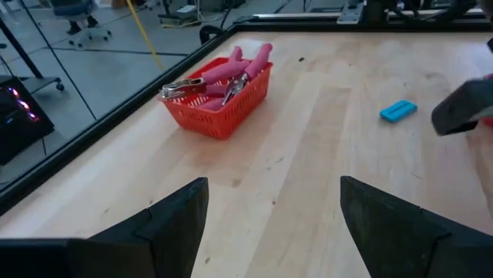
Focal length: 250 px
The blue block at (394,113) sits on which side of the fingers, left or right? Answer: Should be right.
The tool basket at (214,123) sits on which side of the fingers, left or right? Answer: Should be left.
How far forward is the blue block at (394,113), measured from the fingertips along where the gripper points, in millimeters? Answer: 227 millimeters or so.
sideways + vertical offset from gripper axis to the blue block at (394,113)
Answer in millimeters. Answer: To line the gripper up with the blue block at (394,113) in its own frame, it should move 183 millimeters to the right and 21 millimeters down.
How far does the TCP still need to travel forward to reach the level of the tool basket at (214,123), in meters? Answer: The tool basket at (214,123) is 0.217 meters ahead.
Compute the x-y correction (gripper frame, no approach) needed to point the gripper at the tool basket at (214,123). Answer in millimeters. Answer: It's 55 millimeters to the left and 34 millimeters down in the gripper's frame.
